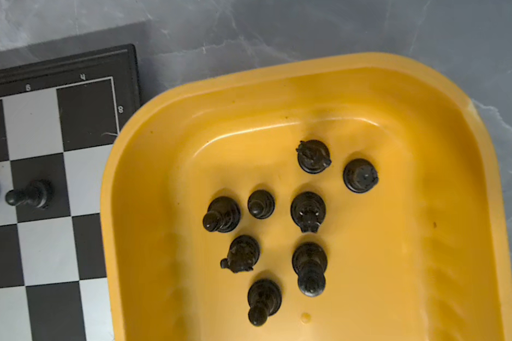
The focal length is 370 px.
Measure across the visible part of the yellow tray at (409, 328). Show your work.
Actual size: about 16.1 cm
Edges: (113, 315), (510, 269)
Apparent size = sqrt((510 - 113)^2 + (315 - 269)^2) = 400 px
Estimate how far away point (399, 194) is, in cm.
20.3
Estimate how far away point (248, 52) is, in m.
0.22
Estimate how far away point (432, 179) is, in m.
0.19
